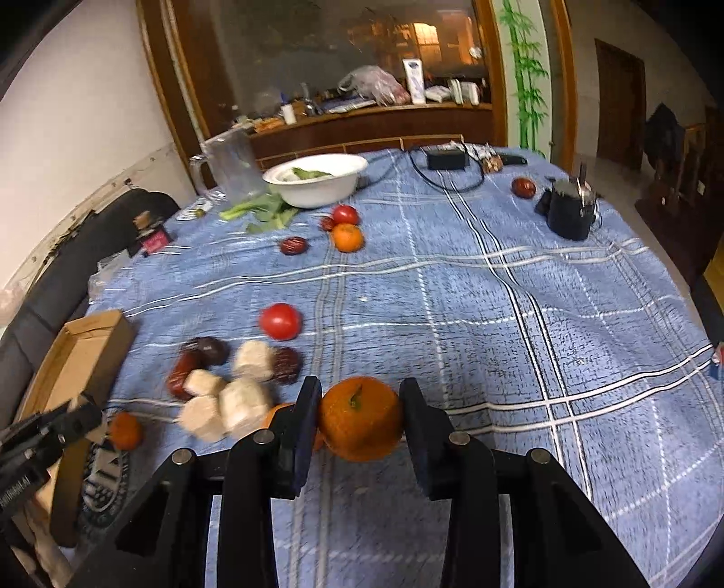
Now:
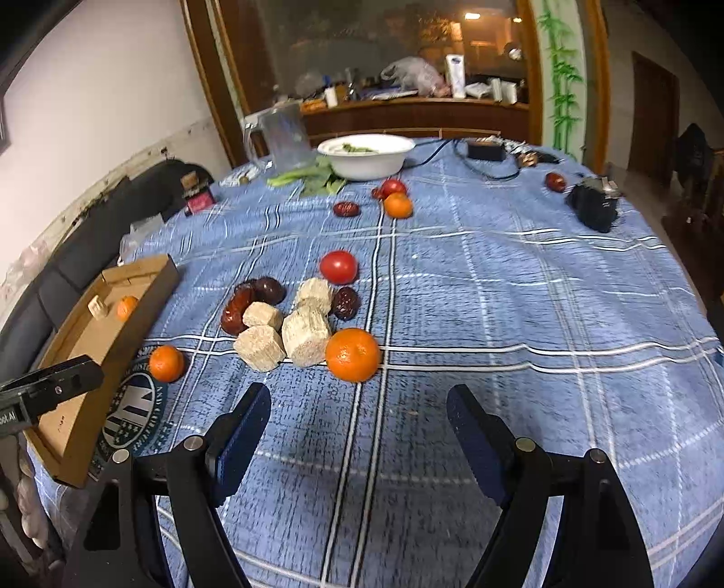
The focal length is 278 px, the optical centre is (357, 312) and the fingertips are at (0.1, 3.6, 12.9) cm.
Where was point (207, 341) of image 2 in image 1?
[161, 405]
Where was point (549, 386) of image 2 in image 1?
[517, 448]
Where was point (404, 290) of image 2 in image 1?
[351, 343]
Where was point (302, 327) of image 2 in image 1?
[237, 405]
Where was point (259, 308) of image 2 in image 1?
[199, 377]
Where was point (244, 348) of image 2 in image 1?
[187, 424]
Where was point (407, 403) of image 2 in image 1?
[355, 479]
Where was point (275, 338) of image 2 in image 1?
[218, 410]
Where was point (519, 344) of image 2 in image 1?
[481, 404]
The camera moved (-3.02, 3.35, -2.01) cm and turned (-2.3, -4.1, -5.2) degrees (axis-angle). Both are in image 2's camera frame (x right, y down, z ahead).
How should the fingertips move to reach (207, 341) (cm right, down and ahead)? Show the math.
Match in image 1: (161, 405)
Lens distortion: too large to triangulate
Depth ≈ 22.6 cm
Right of the camera ≈ -13.6 cm
Down from the camera ≈ 2.6 cm
Offset = (right, down, depth) - fingertips = (-13.6, 2.6, 22.6) - (0.1, 3.6, 12.9) = (-13.7, -1.0, 9.7) cm
Between the fingers? no
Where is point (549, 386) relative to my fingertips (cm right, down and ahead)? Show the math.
Match in image 1: (517, 448)
Lens distortion: too large to triangulate
Depth ≈ 14.3 cm
Right of the camera ≈ 12.3 cm
Down from the camera ≈ 4.8 cm
Offset = (right, down, depth) - fingertips = (12.3, 4.8, 14.3) - (0.1, 3.6, 12.9) = (12.2, 1.2, 1.4) cm
Between the fingers? no
